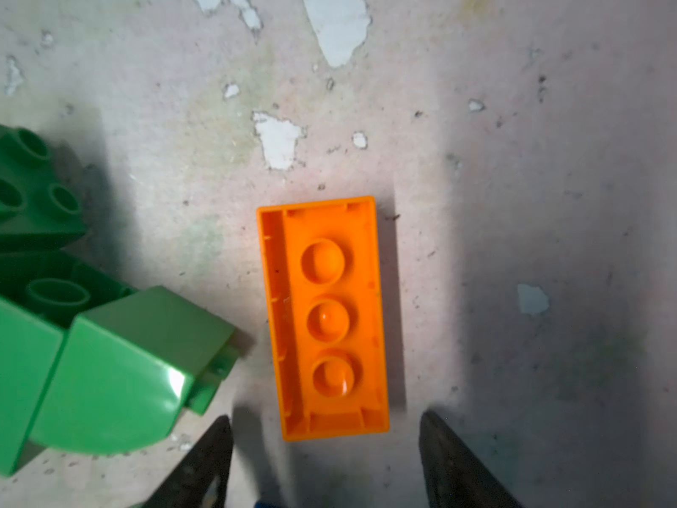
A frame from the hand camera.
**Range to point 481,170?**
9.2 cm

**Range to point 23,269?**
7.2 cm

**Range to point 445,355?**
9.7 cm

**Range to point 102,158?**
8.5 cm

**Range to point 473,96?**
8.9 cm

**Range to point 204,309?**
9.0 cm

